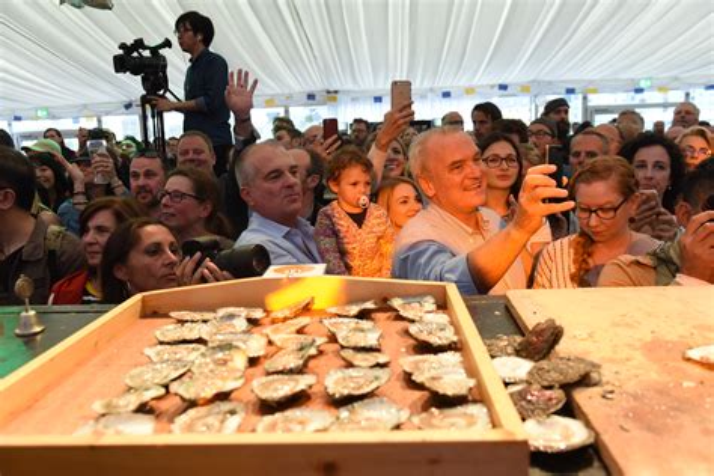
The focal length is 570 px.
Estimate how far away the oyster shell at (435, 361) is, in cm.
86.2
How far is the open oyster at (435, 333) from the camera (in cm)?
96.6
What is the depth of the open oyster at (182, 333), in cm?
102.8
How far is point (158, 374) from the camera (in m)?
0.858
